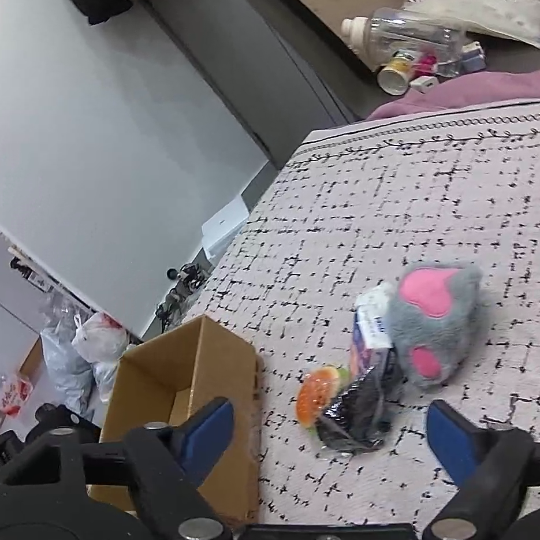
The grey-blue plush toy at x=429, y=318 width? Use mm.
65 millimetres.

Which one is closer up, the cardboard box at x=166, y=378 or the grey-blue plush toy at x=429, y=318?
The grey-blue plush toy.

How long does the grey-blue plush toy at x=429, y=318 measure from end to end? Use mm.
97 millimetres.

